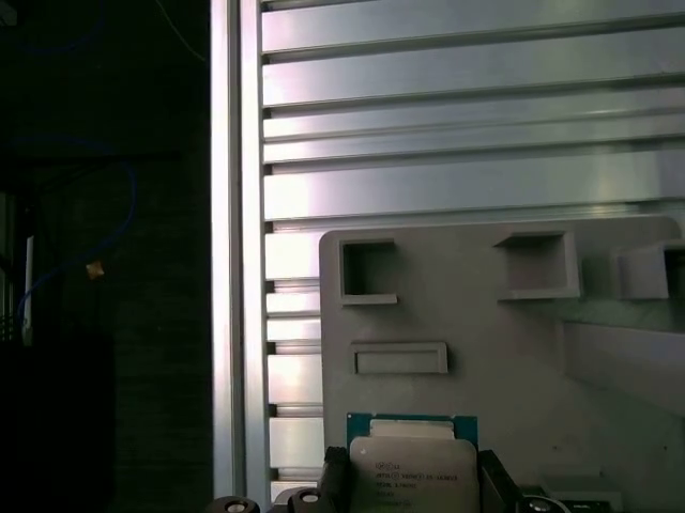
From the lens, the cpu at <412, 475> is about one hundred forty millimetres away.
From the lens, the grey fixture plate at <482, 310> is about two hundred sixty-three millimetres away.
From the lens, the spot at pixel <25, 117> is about one thousand three hundred fifteen millimetres away.
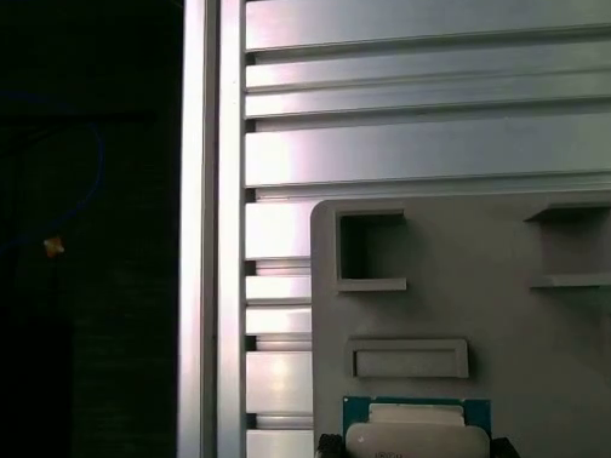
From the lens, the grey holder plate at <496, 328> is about two hundred thirty-six millimetres away.
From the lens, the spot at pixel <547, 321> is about two hundred thirty-three millimetres away.
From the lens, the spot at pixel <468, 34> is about two hundred fifty millimetres away.
